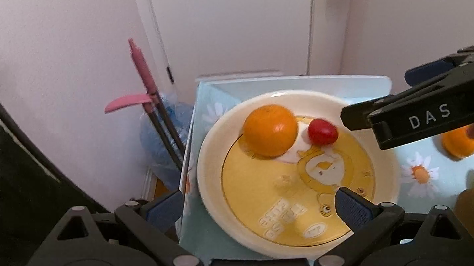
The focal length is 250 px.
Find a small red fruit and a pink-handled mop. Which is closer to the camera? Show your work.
Small red fruit: at (322, 132), depth ~ 26.0 cm
Pink-handled mop: at (143, 70), depth ~ 38.5 cm
Depths: 26.0 < 38.5
Closer to the camera: small red fruit
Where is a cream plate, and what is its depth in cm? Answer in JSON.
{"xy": [388, 170], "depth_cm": 22.4}
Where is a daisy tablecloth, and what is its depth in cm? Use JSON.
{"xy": [418, 174], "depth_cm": 24.9}
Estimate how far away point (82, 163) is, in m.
0.60
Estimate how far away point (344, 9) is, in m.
1.04
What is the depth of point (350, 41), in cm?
110.5
